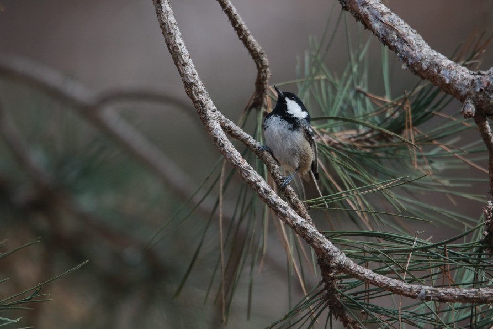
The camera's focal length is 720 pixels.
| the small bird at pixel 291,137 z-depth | 24.1 inches |
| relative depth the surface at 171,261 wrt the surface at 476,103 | 14.0 inches |
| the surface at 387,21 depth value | 16.4 inches |
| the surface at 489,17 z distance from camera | 26.2 inches |
